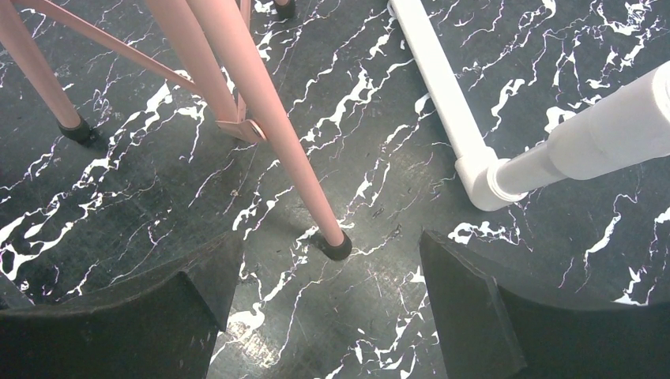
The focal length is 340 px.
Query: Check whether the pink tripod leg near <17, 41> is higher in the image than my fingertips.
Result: Yes
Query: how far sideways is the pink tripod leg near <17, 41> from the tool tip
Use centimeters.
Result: Left by 17.2 cm
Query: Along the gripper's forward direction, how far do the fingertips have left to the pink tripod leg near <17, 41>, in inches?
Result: 4.1 in
